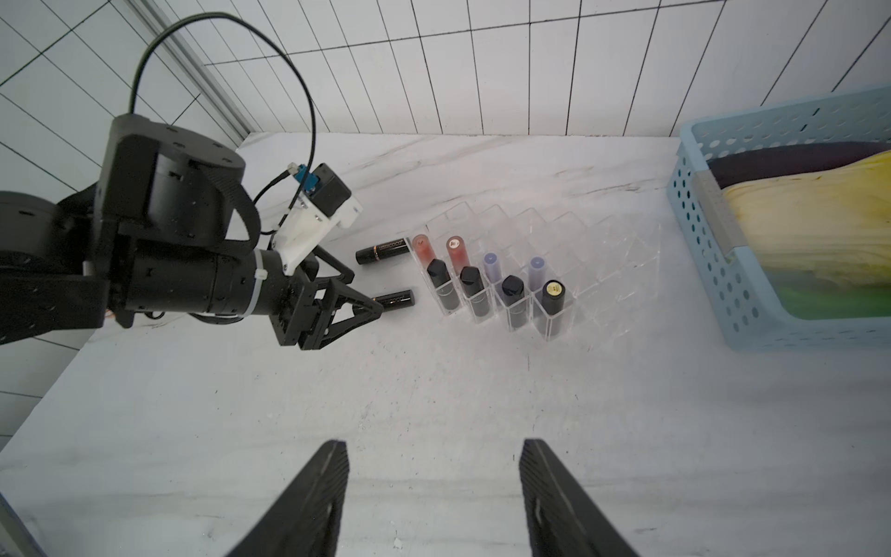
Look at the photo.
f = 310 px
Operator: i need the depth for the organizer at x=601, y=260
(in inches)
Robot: Roughly 14.3 in from the viewpoint.
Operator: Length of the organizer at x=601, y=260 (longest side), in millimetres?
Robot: 260 mm or so.
